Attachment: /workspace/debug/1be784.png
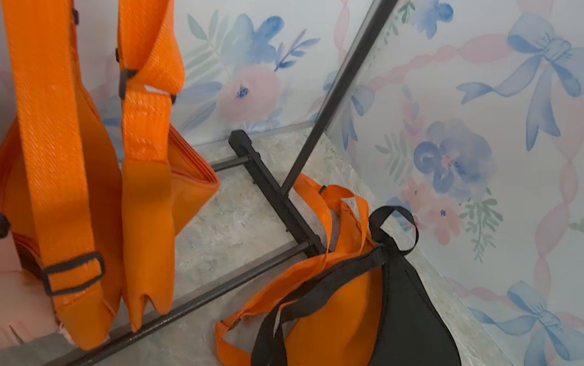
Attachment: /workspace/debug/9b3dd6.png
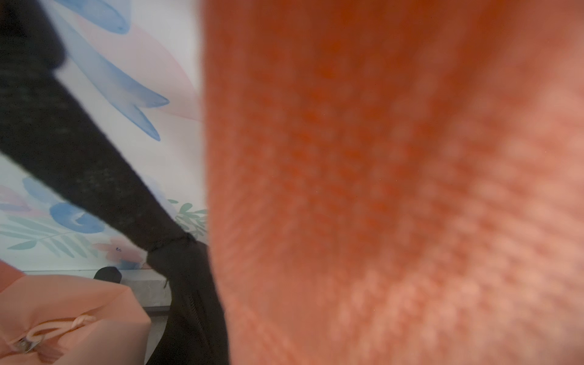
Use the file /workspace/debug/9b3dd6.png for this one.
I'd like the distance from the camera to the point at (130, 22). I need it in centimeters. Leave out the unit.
16.0

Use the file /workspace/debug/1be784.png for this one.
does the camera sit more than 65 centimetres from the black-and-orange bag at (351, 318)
no

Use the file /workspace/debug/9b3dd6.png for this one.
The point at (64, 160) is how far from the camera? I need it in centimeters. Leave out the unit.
6.0

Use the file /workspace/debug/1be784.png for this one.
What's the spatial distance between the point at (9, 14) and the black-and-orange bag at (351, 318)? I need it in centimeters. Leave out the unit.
46.8

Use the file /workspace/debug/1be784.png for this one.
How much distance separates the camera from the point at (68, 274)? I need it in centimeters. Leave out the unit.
22.1

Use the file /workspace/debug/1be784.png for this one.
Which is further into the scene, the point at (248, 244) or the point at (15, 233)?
point at (248, 244)

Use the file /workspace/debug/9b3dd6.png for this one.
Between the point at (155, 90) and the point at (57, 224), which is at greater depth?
point at (57, 224)

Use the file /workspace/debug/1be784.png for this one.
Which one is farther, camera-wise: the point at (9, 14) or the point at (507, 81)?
point at (507, 81)

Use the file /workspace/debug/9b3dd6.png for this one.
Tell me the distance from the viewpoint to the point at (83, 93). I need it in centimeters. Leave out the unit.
18.6

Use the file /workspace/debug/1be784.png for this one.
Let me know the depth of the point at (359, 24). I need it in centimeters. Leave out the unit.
68.8

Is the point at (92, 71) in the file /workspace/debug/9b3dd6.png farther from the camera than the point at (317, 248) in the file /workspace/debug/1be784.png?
no

